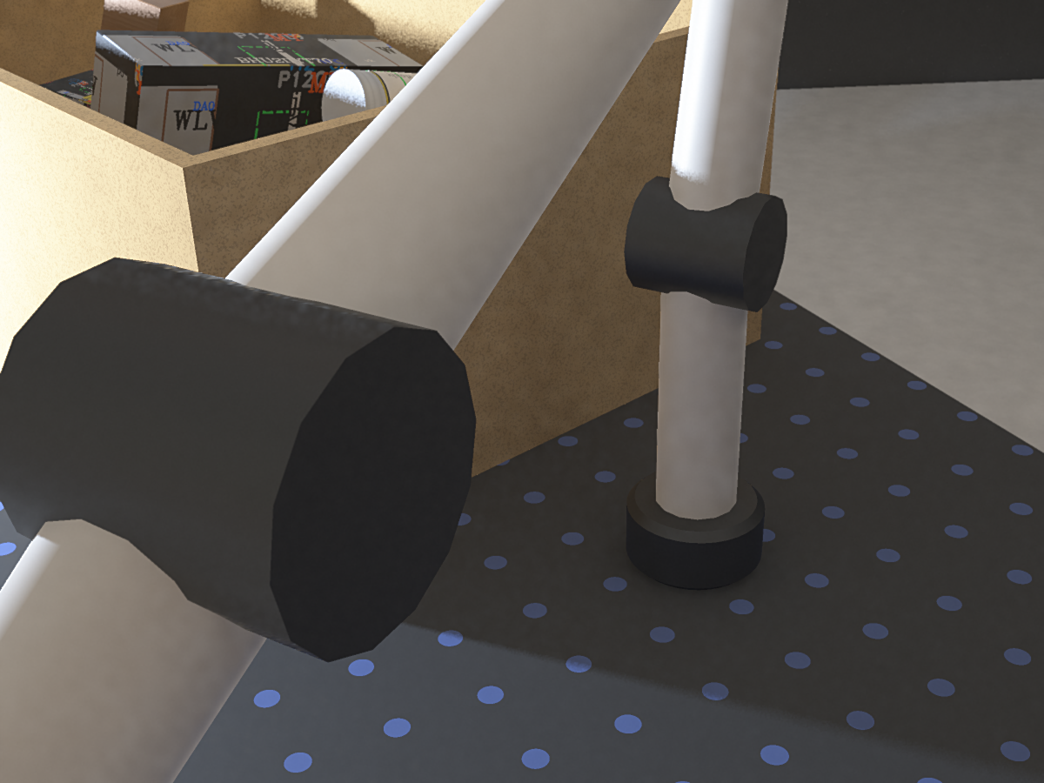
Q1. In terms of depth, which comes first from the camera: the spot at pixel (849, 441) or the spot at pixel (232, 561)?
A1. For the spot at pixel (849, 441) versus the spot at pixel (232, 561), closer to the camera is the spot at pixel (232, 561).

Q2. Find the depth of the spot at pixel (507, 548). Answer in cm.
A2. In this image, the depth of the spot at pixel (507, 548) is roughly 70 cm.

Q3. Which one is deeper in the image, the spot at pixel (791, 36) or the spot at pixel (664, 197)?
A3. Of the pair the spot at pixel (664, 197) and the spot at pixel (791, 36), the one farther out is the spot at pixel (791, 36).

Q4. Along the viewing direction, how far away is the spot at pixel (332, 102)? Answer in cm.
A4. From where the picture was taken, the spot at pixel (332, 102) is about 78 cm away.

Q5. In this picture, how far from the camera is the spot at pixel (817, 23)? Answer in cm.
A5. Looking through the camera, the spot at pixel (817, 23) is about 398 cm away.

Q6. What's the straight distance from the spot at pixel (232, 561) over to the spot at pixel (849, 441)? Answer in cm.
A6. Measured point to point, the spot at pixel (232, 561) and the spot at pixel (849, 441) are 64 cm apart.

